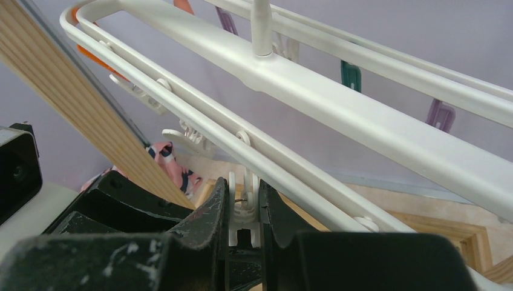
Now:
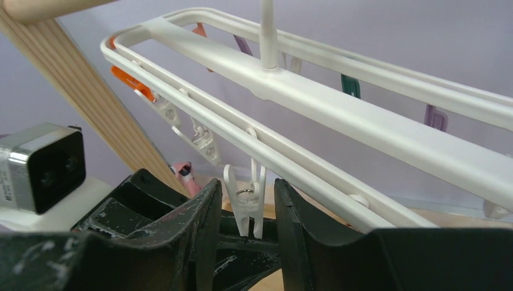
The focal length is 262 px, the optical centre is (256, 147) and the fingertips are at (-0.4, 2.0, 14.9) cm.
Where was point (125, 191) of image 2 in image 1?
[93, 198]
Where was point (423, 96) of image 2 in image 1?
[430, 90]
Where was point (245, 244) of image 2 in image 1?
[234, 255]
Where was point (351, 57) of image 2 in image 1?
[354, 42]
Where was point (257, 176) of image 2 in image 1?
[250, 184]
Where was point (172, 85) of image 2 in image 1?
[149, 74]
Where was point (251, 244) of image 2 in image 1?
[241, 254]
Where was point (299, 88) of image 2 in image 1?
[294, 79]
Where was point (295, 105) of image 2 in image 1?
[290, 99]
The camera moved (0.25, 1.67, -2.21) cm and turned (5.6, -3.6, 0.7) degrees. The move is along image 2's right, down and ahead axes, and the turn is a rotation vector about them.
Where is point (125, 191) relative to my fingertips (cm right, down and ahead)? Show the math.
Same point in image 1: (93, 198)
Lens distortion: small
Corrected for the turn = (93, 198) rotated by (-5.6, 3.6, -0.7) degrees = (112, 225)
Parallax in y = 225 - 191 = 34 px
Pixels from centre = 225 - 147 = 78 px
Depth = (focal length * move down - pixels from centre * move ahead) / parallax = (262 * 1.67 - 78 * (-2.21)) / 34 = (437.54 - (-172.38)) / 34 = 609.92 / 34 = 17.9 cm
Right of the camera = (x - centre x) * depth / focal length = (125 - 256) * 17.9 / 262 = -8.9 cm
Down from the camera = (y - centre y) * depth / focal length = (191 - 147) * 17.9 / 262 = 3.0 cm
Offset = (right, down, depth) - fingertips = (-8.9, 3.0, 17.9) - (-0.4, 2.0, 14.9) = (-8.5, 1.0, 3.0) cm
Would the fingertips close on that exact spot? no
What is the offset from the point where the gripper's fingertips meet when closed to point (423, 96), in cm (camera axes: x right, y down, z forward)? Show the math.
Same point in image 1: (430, 90)
Lens distortion: small
Corrected for the turn = (430, 90) rotated by (-5.6, 3.6, -0.7) degrees = (451, 112)
Parallax in x = 451 - 423 = 28 px
Pixels from centre = 451 - 256 = 195 px
Depth = (focal length * move right - pixels from centre * move ahead) / parallax = (262 * 0.25 - 195 * (-2.21)) / 28 = (65.5 - (-430.95)) / 28 = 496.45 / 28 = 17.7 cm
Right of the camera = (x - centre x) * depth / focal length = (423 - 256) * 17.7 / 262 = 11.3 cm
Down from the camera = (y - centre y) * depth / focal length = (96 - 147) * 17.7 / 262 = -3.4 cm
Offset = (right, down, depth) - fingertips = (11.3, -3.4, 17.7) - (-0.4, 2.0, 14.9) = (11.7, -5.4, 2.8) cm
Would the fingertips close on that exact spot? no
